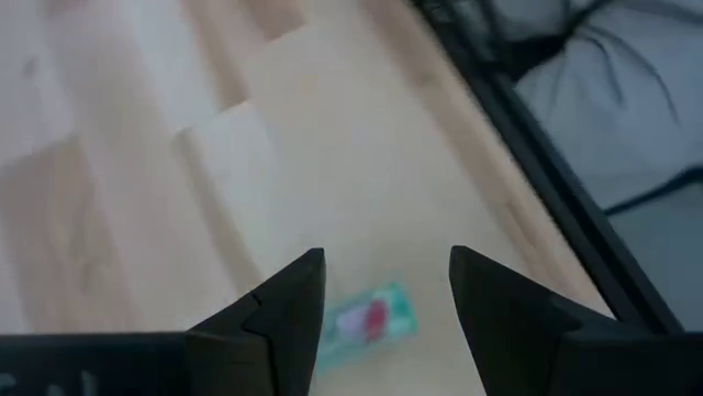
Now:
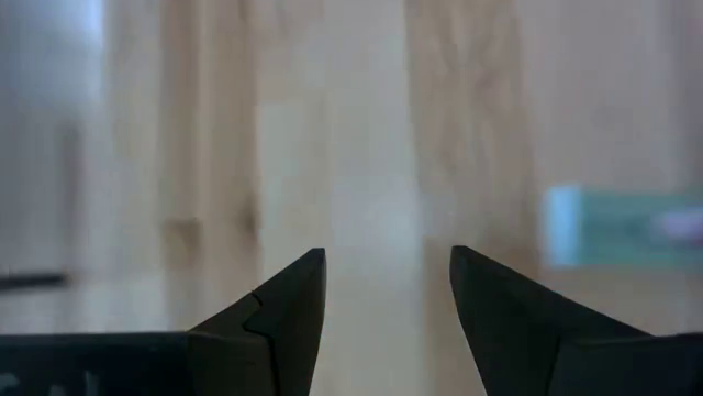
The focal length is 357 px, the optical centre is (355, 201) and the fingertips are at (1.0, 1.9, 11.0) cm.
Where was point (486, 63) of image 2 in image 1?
[86, 252]
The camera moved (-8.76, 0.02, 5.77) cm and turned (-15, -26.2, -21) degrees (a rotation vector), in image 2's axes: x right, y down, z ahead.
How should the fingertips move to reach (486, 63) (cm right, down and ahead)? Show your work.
Same point in image 1: (86, 252)
Lens distortion: small
Corrected for the turn = (86, 252) rotated by (15, 26.2, 21) degrees = (297, 101)
Disparity in x = 297 - 486 = -189 px
Pixels from centre = 297 - 355 = -58 px
Depth = (focal length * move right - pixels from centre * move ahead) / disparity = (357 * (-8.76) - (-58) * 5.77) / (-189) = (-3127.32 - (-334.66)) / (-189) = -2792.66 / (-189) = 14.8 cm
Right of the camera = (x - centre x) * depth / focal length = (486 - 355) * 14.8 / 357 = 5.4 cm
Down from the camera = (y - centre y) * depth / focal length = (63 - 201) * 14.8 / 357 = -5.7 cm
Offset = (right, down, depth) - fingertips = (5.4, -5.7, 14.8) - (1.0, 1.9, 11.0) = (4.4, -7.6, 3.8) cm
Between the fingers? no
